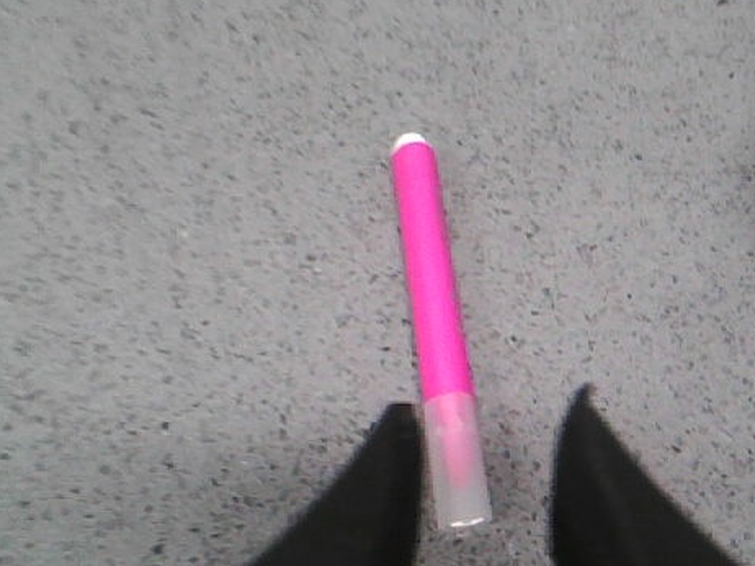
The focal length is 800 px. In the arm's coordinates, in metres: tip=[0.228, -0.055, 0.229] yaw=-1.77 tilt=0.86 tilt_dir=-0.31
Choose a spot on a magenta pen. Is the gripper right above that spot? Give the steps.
Magenta pen: at (432, 306)
Spot straight below the gripper: (414, 561)
Gap right in the image ≈ 0.000 m
Gap up in the image ≈ 0.072 m
Image right, in the arm's axes = (cos(yaw), sin(yaw)) = (cos(-1.77), sin(-1.77)) = (-0.198, -0.980)
Image up, in the arm's axes = (-sin(yaw), cos(yaw)) = (0.980, -0.198)
Move = gap right × image right + gap up × image up = 0.000 × (-0.198, -0.980) + 0.072 × (0.980, -0.198) = (0.071, -0.014) m
Target = tip + move = (0.228, -0.055) + (0.071, -0.014) = (0.299, -0.069) m
Distance to move = √(0.071² + (-0.014)²) = 0.072 m
Lined up (within 0.02 m)? 0.072 ≥ 0.02, so no
